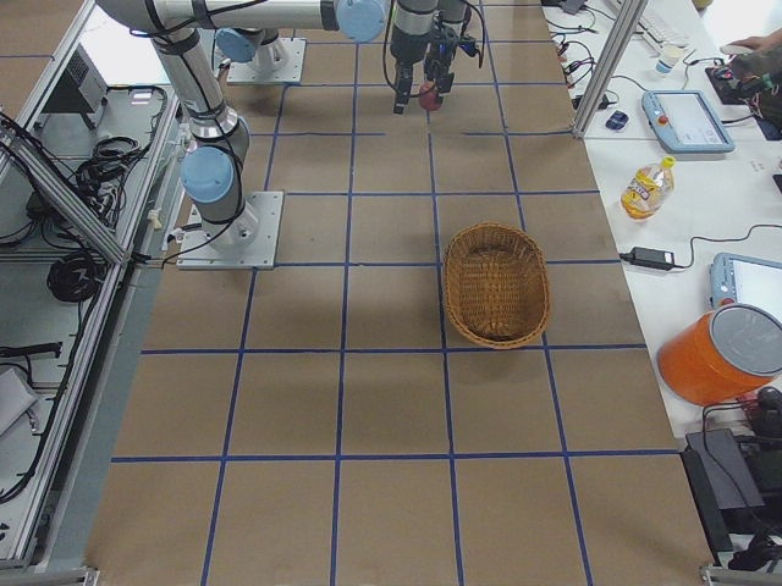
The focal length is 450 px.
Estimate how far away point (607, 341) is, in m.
1.066
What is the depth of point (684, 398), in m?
1.067
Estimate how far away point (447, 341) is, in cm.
107.3
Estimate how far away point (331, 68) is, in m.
1.579
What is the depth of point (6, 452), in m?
1.573
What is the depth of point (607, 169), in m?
1.444
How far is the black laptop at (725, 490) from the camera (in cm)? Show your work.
Edge pixels: (693, 501), (757, 479)
Real span: about 13.6 cm
Apparent span = sqrt((757 - 693)^2 + (501 - 479)^2) = 68 px
Depth = focal length * real span / apparent span = 450 * 13.6 / 68 = 90.0 cm
